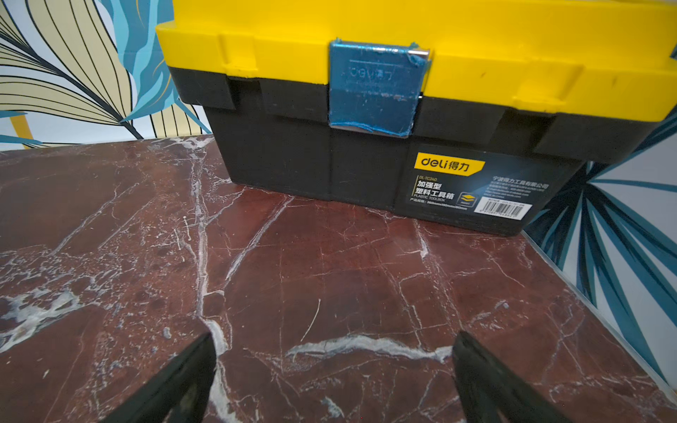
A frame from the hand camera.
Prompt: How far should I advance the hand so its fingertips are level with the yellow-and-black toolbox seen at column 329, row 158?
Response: About 16.5 cm.

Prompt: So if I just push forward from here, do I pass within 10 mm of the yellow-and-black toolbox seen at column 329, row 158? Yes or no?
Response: No.

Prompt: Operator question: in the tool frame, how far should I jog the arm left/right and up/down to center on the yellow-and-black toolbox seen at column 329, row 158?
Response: Left 0.4 cm, then up 2.5 cm.

